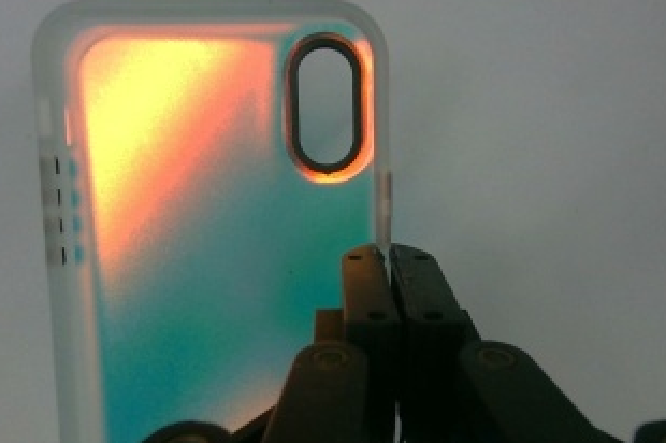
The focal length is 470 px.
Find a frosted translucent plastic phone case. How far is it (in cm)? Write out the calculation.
Location: (205, 224)
Edges: (49, 257), (385, 234)
Size in pixels = √((385 - 49)² + (257 - 234)²) = 337 px
Physical size ≈ 8.7 cm
Distance = focal length · physical size / size in pixels = 470 · 8.7 / 337 = 12.1 cm
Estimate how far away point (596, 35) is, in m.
0.151
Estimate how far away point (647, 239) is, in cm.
14.7
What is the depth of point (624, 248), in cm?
14.7
